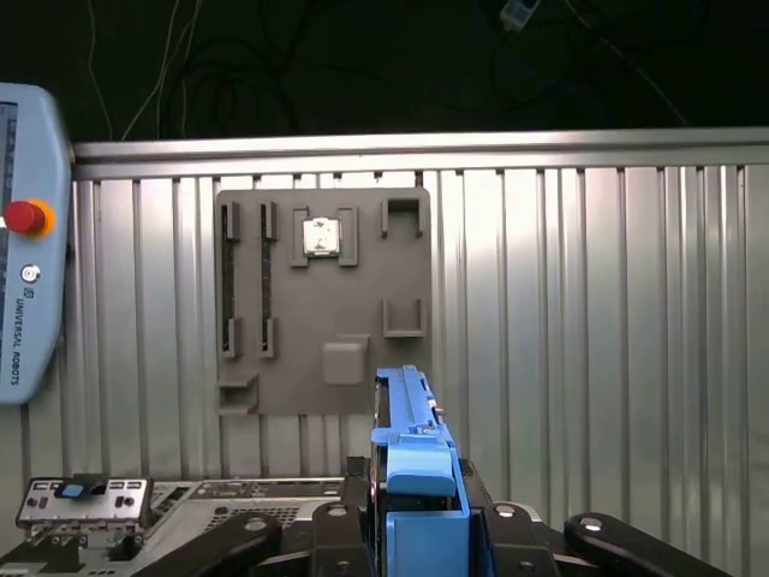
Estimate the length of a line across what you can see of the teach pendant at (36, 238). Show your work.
True size ≈ 28.4 cm
Opposite edges: (36, 87), (36, 392)
Size in the image = 392 - 87 = 305 px
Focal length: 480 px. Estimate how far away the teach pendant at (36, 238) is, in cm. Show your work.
Depth = focal length · true size / size in the image = 480 · 28.4 / 305 = 44.7 cm
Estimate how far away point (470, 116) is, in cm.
131.4
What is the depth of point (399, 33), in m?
1.30
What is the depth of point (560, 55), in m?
1.31
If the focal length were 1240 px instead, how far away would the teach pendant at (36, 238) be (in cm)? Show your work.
Depth = focal length · true size / size in the image = 1240 · 28.4 / 305 = 115.5 cm
